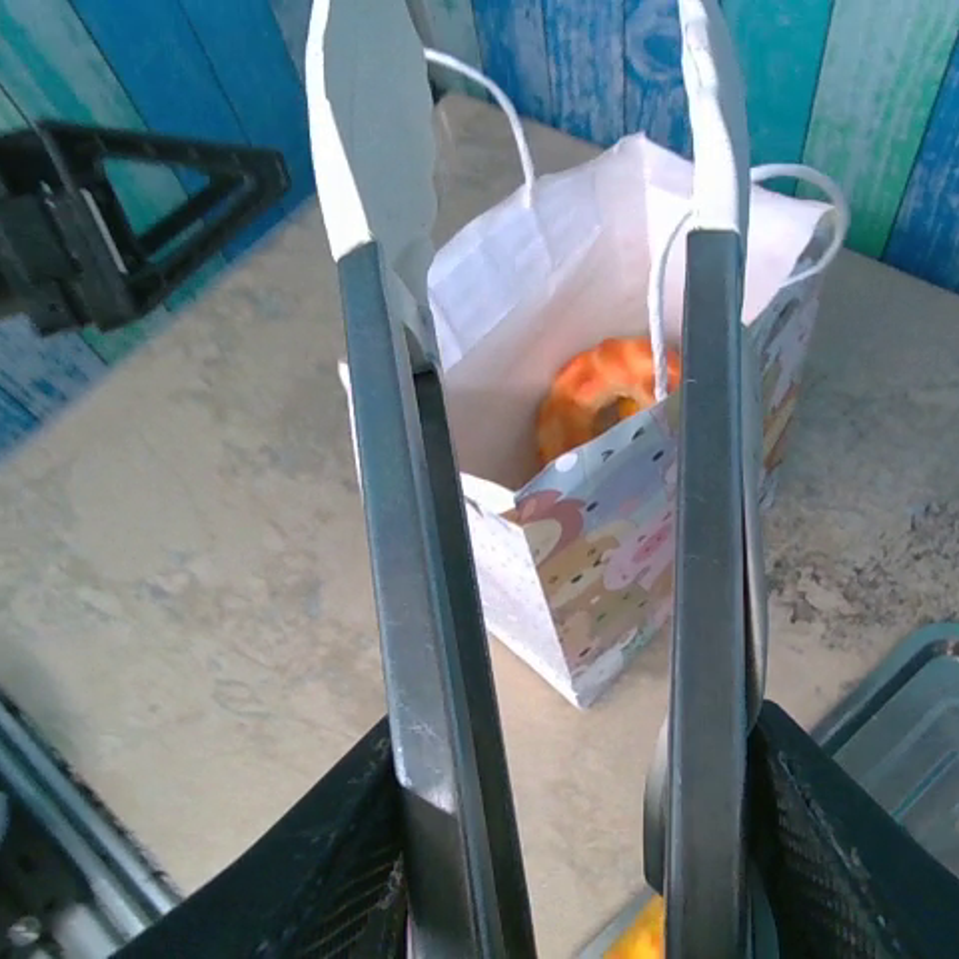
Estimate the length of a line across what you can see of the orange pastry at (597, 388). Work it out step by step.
True size ~ 8.3 cm
Edge pixels: (536, 423), (652, 359)
Apparent size = sqrt((652 - 536)**2 + (423 - 359)**2) = 132 px
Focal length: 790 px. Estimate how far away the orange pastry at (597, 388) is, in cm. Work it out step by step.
Depth = focal length * true size / apparent size = 790 * 8.3 / 132 = 49.7 cm
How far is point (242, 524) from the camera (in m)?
0.616
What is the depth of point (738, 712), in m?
0.079
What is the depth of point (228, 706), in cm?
54.2
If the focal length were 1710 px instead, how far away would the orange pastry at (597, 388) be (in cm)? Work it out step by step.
Depth = focal length * true size / apparent size = 1710 * 8.3 / 132 = 107.5 cm
